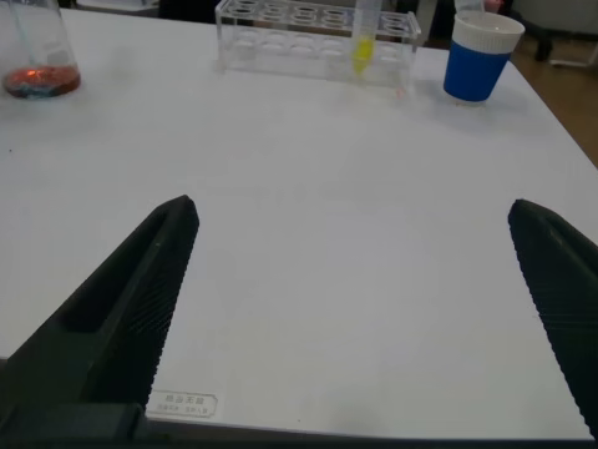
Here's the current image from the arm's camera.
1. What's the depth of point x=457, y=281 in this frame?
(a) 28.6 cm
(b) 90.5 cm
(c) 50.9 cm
a
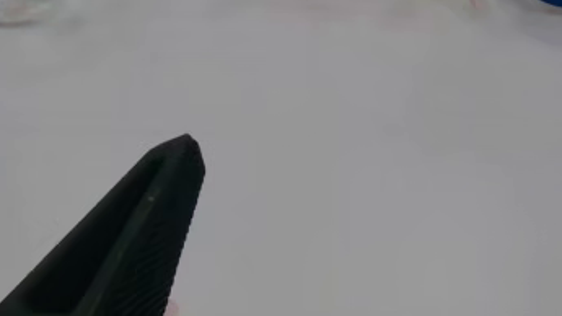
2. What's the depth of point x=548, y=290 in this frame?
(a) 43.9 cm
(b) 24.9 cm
b
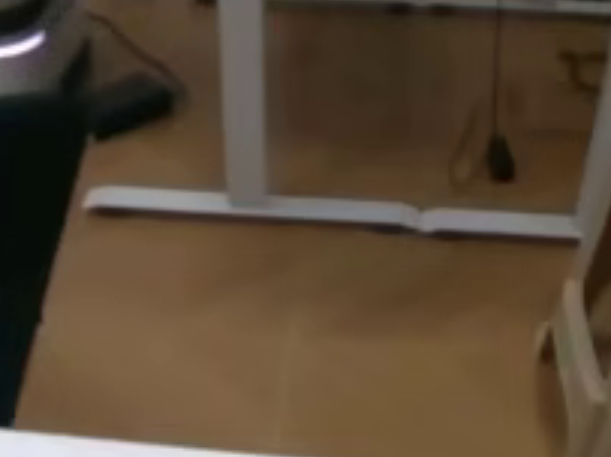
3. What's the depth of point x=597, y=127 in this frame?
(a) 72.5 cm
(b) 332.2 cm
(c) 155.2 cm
c
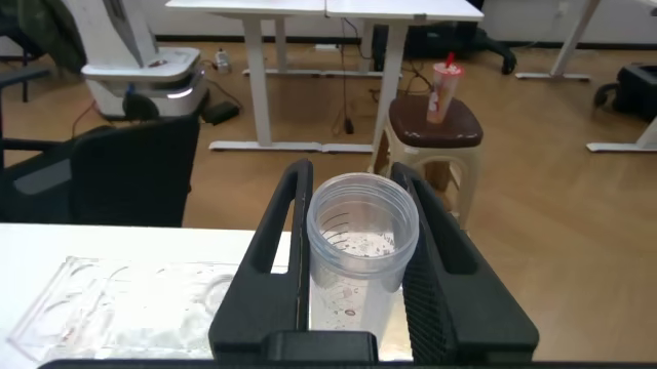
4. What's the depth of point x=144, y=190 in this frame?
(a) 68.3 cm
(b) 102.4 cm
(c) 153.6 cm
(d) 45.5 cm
a
